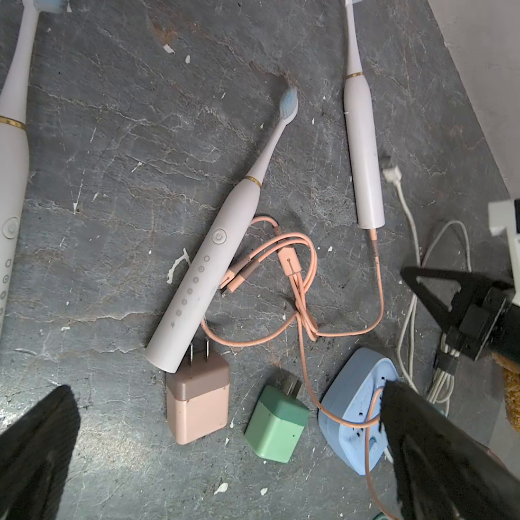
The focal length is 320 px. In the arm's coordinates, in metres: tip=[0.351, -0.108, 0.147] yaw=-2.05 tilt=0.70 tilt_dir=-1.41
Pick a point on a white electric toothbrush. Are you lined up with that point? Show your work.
White electric toothbrush: at (168, 347)
Going straight down, the gripper lands at: (116, 297)
Error right in the picture ≈ 0.026 m
Error up in the picture ≈ -0.030 m
Picture right, in the arm's axes = (cos(yaw), sin(yaw)) = (cos(-2.05), sin(-2.05)) = (-0.461, -0.887)
Picture up, in the arm's axes = (-sin(yaw), cos(yaw)) = (0.887, -0.461)
Move = error right × picture right + error up × picture up = 0.026 × (-0.461, -0.887) + (-0.030) × (0.887, -0.461) = (-0.039, -0.009) m
Goal = tip + move = (0.351, -0.108) + (-0.039, -0.009) = (0.312, -0.117) m
Distance to move = √((-0.039)² + (-0.009)²) = 0.040 m
Lined up (within 0.02 m)? 0.040 ≥ 0.02, so no
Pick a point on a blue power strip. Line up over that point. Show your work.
Blue power strip: at (367, 371)
Going straight down, the gripper lands at: (116, 297)
Error right in the picture ≈ 0.234 m
Error up in the picture ≈ -0.103 m
Picture right, in the arm's axes = (cos(yaw), sin(yaw)) = (cos(-2.05), sin(-2.05)) = (-0.461, -0.887)
Picture up, in the arm's axes = (-sin(yaw), cos(yaw)) = (0.887, -0.461)
Move = error right × picture right + error up × picture up = 0.234 × (-0.461, -0.887) + (-0.103) × (0.887, -0.461) = (-0.199, -0.160) m
Goal = tip + move = (0.351, -0.108) + (-0.199, -0.160) = (0.152, -0.268) m
Distance to move = √((-0.199)² + (-0.160)²) = 0.255 m
Lined up before moving (within 0.02 m)? 0.255 ≥ 0.02, so no
